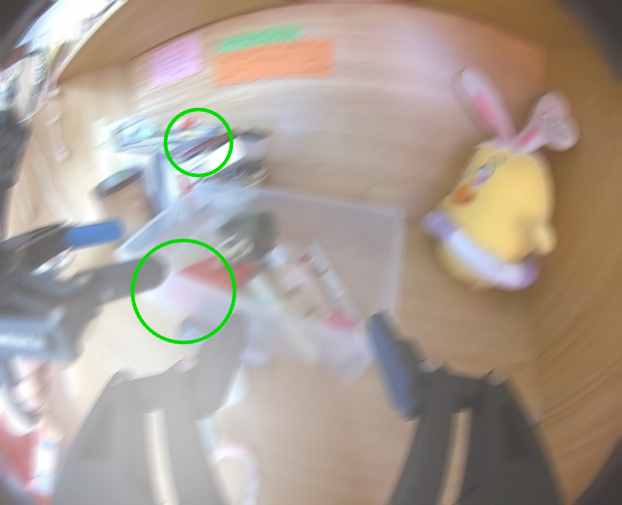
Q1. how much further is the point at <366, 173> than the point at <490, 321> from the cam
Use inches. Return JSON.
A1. {"value_in": 5.5}

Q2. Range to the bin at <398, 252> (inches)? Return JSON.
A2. {"value_in": 7.5}

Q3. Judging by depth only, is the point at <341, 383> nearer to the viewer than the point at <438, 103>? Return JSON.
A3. {"value": true}

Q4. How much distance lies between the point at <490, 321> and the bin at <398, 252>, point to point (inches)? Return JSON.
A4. {"value_in": 6.2}

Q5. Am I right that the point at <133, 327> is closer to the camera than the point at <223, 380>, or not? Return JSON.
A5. {"value": false}

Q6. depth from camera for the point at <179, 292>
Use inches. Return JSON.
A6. {"value_in": 7.3}

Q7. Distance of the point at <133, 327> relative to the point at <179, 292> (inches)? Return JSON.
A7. {"value_in": 4.0}

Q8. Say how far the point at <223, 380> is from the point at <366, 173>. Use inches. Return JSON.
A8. {"value_in": 13.8}

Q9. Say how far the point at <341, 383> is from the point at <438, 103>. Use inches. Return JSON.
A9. {"value_in": 14.1}

